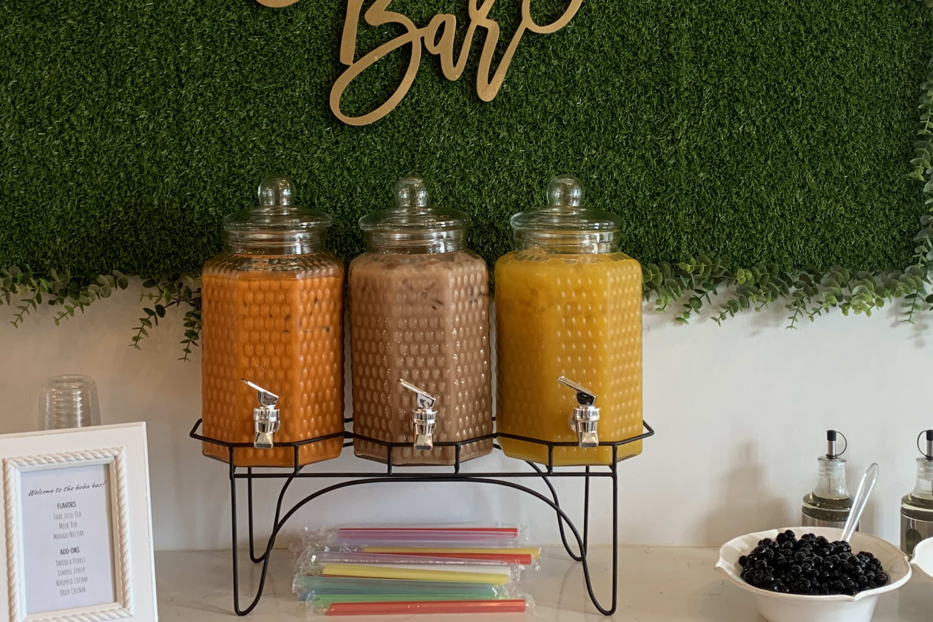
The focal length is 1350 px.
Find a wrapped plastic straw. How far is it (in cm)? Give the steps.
Location: (406, 561)
Edge pixels: (299, 558), (534, 567)
Size in pixels = √((534 − 299)² + (567 − 558)²) = 235 px
Actual size ≈ 22.6 cm
Distance from the camera = focal length × actual size / size in pixels = 1350 × 22.6 / 235 = 129.8 cm
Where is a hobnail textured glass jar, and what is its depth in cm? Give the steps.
Location: (418, 334)
Edge pixels: (412, 176), (426, 461)
Size in pixels = √((426 − 412)² + (461 − 176)²) = 285 px
Actual size ≈ 26.2 cm
Distance from the camera = focal length × actual size / size in pixels = 1350 × 26.2 / 285 = 124.1 cm
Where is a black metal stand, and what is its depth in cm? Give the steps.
Location: (426, 474)
Edge pixels: (232, 490), (617, 495)
Size in pixels = √((617 − 232)² + (495 − 490)²) = 385 px
Actual size ≈ 37.4 cm
Distance from the camera = focal length × actual size / size in pixels = 1350 × 37.4 / 385 = 131.1 cm
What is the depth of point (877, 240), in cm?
138.4
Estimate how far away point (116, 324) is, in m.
1.399
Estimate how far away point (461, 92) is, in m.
1.379
